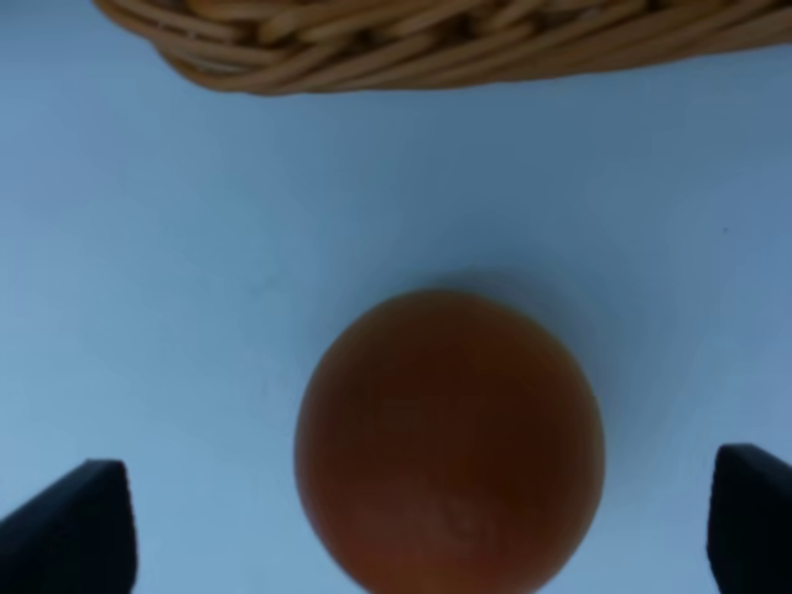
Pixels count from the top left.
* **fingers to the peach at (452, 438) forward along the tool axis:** 1.9 cm.
